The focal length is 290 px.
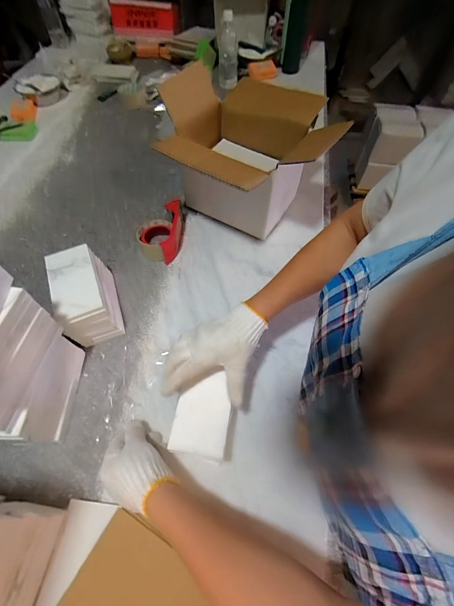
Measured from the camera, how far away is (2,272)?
357 millimetres

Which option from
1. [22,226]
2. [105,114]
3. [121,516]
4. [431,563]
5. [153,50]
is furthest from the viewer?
[153,50]

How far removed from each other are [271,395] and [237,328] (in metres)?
0.15

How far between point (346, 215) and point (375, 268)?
0.703ft

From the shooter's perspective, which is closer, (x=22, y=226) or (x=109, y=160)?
(x=22, y=226)

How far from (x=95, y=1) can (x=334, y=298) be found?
217.9cm

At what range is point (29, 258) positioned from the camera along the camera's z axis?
0.67 metres

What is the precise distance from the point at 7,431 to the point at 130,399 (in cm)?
16.4

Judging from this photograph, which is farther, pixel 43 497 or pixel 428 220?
pixel 43 497

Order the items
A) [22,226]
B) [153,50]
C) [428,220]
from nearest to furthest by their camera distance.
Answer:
[428,220]
[22,226]
[153,50]

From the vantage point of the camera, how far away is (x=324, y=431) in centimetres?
20.8

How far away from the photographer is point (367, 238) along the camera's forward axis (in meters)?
0.28

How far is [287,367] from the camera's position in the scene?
509mm

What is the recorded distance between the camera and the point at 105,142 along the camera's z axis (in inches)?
37.23

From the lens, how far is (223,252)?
2.145 feet

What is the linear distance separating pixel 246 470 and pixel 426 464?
1.049 ft

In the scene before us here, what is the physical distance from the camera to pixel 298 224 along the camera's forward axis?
718mm

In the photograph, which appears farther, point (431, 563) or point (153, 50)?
point (153, 50)

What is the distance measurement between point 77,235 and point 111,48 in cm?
119.7

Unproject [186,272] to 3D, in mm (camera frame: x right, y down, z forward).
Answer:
(-87, -66, 626)

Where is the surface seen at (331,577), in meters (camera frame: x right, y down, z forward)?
(0.131, 0.345, 0.364)

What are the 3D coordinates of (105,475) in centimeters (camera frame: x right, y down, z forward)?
(-15.1, 21.3, 35.8)

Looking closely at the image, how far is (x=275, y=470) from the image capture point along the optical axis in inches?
16.52
